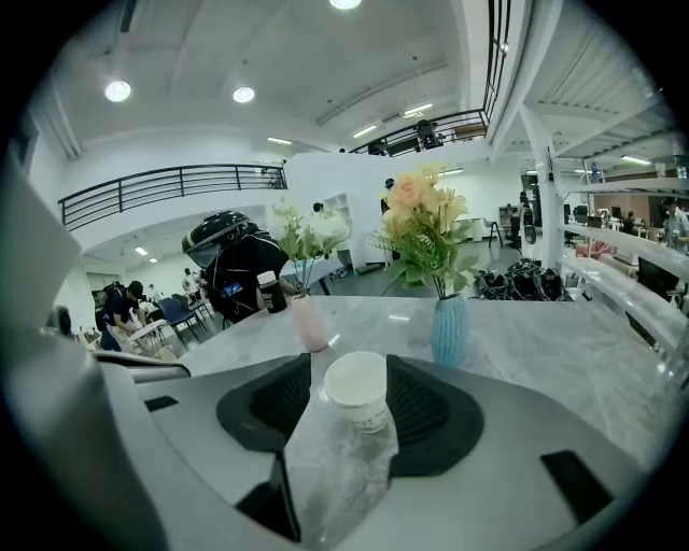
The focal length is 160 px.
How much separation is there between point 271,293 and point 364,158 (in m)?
3.756

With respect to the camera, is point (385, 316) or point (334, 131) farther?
point (334, 131)

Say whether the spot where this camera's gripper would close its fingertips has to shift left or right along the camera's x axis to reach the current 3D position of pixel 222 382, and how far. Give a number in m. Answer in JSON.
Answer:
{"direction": "left", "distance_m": 0.040}

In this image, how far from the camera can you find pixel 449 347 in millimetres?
200

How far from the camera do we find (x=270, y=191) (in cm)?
407.5

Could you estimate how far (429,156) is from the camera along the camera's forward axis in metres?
3.426

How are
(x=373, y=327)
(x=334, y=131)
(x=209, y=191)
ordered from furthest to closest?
(x=334, y=131)
(x=209, y=191)
(x=373, y=327)

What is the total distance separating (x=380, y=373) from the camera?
154 mm

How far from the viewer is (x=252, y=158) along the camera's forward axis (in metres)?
3.656

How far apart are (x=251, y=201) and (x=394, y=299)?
4674mm

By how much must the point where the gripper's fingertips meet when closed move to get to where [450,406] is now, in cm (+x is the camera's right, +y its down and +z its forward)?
(4.4, -0.6, -6.2)

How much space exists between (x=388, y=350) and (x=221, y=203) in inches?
181.14

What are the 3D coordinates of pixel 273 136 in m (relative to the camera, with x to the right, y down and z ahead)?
(-2.280, -4.372, 3.804)

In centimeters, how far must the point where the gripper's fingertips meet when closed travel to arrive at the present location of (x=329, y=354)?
24.5

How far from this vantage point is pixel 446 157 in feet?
10.698

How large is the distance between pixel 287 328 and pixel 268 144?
6.021m

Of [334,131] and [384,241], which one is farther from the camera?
[334,131]

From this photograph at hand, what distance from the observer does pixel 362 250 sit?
3785 millimetres

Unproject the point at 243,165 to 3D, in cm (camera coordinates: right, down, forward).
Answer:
(-281.5, -305.2, 342.8)

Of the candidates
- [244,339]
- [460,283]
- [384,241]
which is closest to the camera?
[460,283]

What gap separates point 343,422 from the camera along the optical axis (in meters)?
0.179

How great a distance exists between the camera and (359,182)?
331.1cm

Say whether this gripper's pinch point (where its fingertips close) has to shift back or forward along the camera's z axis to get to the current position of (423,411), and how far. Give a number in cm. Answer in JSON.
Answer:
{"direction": "back", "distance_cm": 4.8}

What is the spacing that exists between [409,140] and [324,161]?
2555 mm

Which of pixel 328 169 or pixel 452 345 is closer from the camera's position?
pixel 452 345

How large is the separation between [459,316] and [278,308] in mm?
593

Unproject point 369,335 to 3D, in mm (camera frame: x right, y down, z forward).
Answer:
(50, 131, 360)
